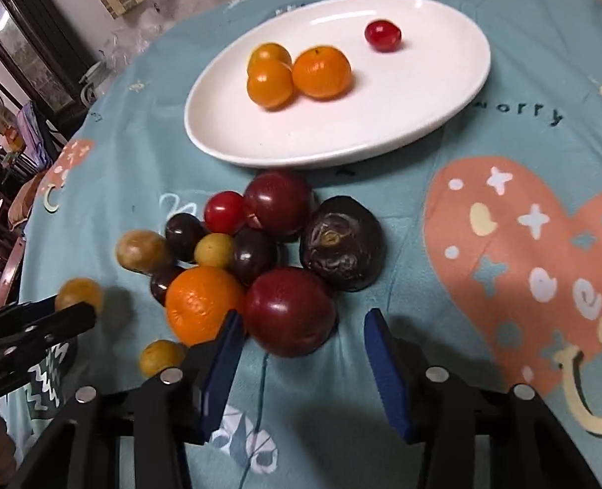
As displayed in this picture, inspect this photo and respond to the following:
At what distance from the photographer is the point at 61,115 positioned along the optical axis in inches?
48.73

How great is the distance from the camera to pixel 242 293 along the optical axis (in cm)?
14.5

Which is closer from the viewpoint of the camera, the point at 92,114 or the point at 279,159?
the point at 279,159

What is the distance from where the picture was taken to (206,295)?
0.449ft

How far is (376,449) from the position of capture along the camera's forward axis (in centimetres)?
11.1

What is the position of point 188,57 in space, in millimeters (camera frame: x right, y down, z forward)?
(-169, -277, 371)

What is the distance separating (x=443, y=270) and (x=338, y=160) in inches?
3.05

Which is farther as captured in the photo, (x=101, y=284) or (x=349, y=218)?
(x=101, y=284)

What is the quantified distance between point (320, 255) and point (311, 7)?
0.958ft

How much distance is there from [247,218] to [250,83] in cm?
11.8

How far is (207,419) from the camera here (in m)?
0.067

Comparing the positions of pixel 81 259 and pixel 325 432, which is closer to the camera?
pixel 325 432

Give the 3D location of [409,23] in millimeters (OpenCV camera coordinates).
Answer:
(101, -208, 218)

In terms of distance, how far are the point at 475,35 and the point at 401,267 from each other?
189 millimetres

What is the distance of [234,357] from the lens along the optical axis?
10.3 centimetres

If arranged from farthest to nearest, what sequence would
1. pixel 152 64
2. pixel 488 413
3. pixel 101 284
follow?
pixel 152 64
pixel 101 284
pixel 488 413

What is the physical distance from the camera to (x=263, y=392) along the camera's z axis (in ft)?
0.460

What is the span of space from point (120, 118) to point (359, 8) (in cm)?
34.9

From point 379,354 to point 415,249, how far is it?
0.070 metres

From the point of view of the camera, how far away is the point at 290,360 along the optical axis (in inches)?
5.61

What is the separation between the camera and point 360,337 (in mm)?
137

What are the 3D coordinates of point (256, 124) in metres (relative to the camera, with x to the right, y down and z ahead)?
(-0.036, -0.096, 0.229)

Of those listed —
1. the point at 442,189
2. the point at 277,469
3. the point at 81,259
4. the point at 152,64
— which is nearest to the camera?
the point at 277,469
